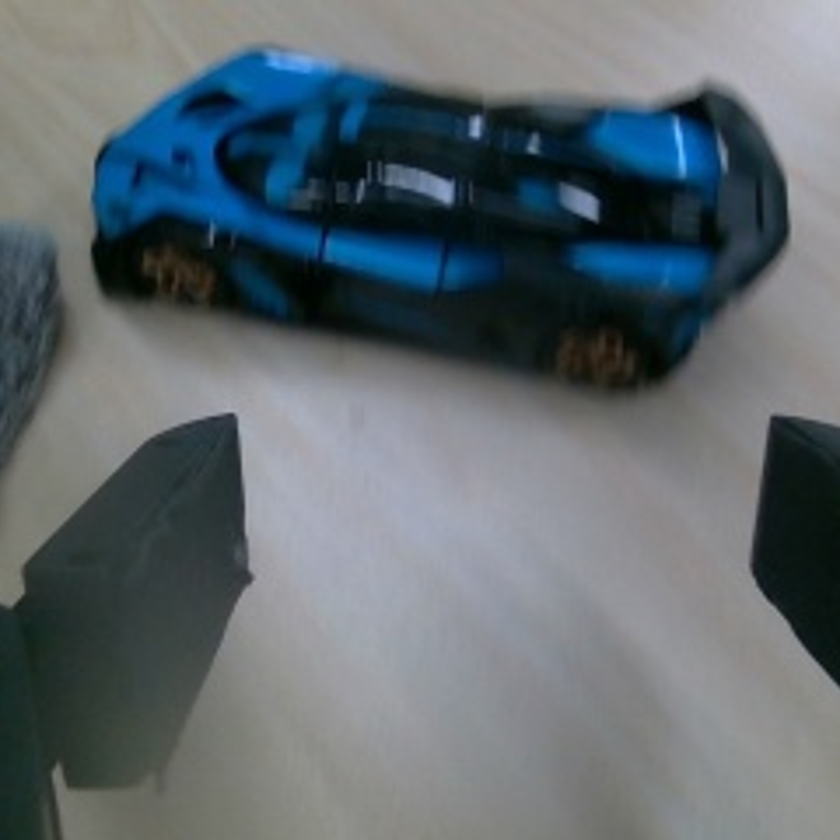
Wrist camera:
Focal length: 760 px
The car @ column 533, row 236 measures 0.056 m across.
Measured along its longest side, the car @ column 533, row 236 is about 0.143 m.
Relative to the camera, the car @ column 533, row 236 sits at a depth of 0.151 m.
